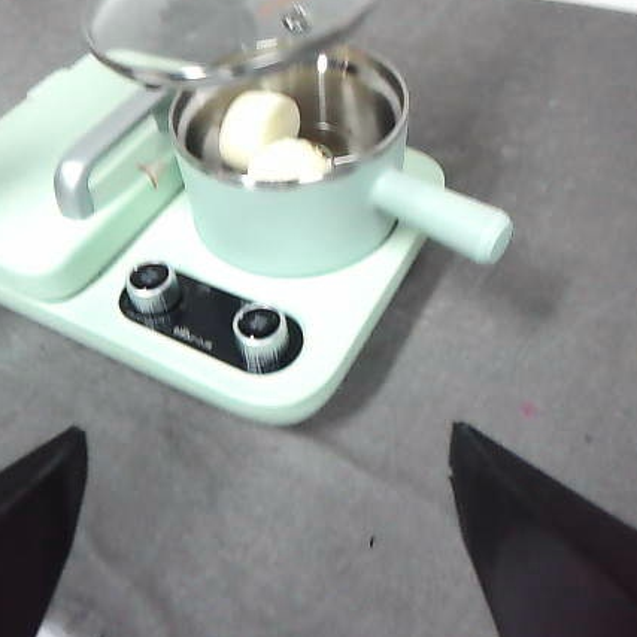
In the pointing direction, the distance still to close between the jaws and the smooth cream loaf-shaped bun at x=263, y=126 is 358 mm.
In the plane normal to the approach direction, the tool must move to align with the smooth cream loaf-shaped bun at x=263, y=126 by 2 mm to the left and 9 mm up.
